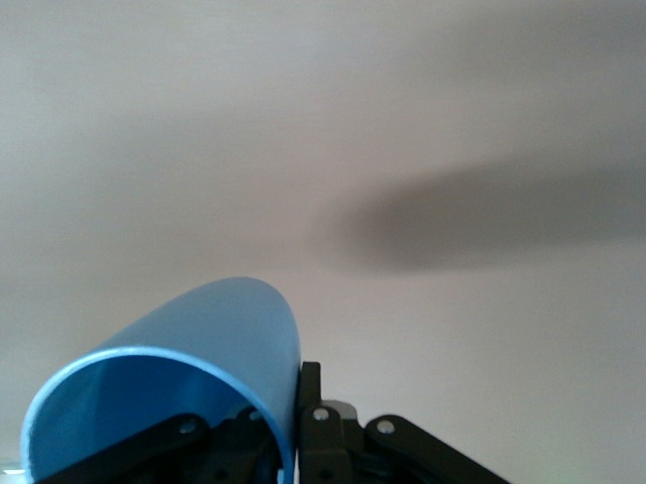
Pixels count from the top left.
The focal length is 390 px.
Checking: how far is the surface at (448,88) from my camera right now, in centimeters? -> 23.1
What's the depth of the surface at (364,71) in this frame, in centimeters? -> 23.7
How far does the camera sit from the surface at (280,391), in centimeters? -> 12.3
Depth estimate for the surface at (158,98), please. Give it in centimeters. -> 27.8
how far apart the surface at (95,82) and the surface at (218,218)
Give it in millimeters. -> 132
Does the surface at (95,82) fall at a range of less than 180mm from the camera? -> no
